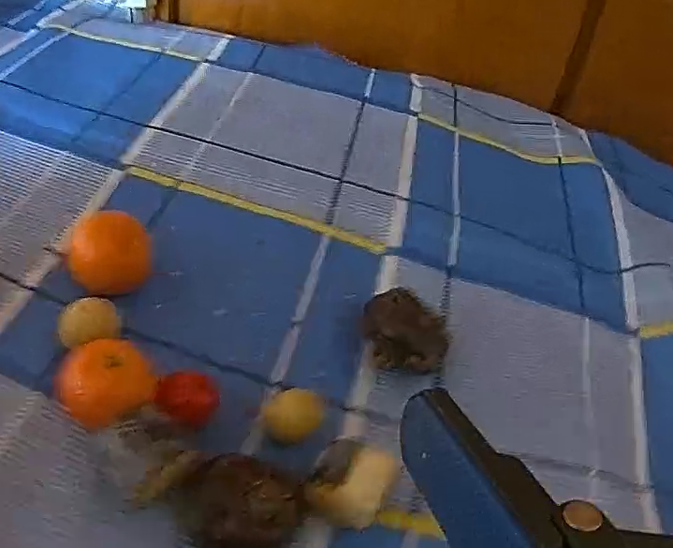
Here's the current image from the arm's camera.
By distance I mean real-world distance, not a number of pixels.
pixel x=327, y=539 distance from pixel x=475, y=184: 0.267 m
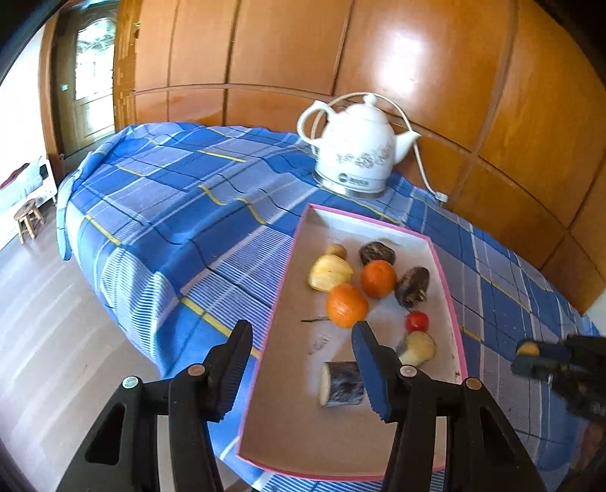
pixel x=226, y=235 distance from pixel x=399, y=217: 0.292 m
